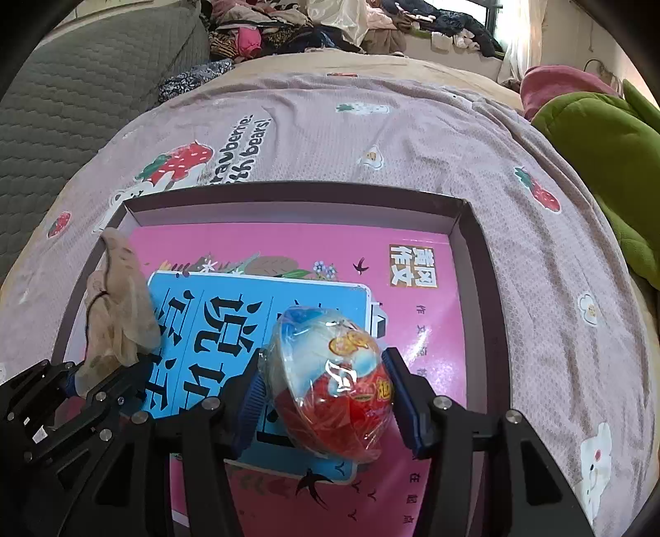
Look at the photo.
Q1. How far into the scene is the wrapped egg toy near column 334, row 376, counting from the camera?
A1. About 7.7 centimetres.

Q2. How far into the scene is the pink book near column 417, row 322, counting from the camera?
A2. About 13.8 centimetres.

Q3. How far into the scene is the strawberry-print blanket near column 412, row 136, counting from the camera?
A3. About 24.6 centimetres.

Q4. How far into the scene is point column 478, row 260, counting from the camera?
A4. About 13.6 centimetres.

Q5. How far into the scene is point column 298, row 411, counting from the camera?
A5. About 7.3 centimetres.

Q6. How far into the scene is point column 230, row 202, counting from the camera?
A6. About 17.8 centimetres.

Q7. closer to camera: point column 454, row 229 or point column 456, row 128?
A7. Point column 454, row 229.

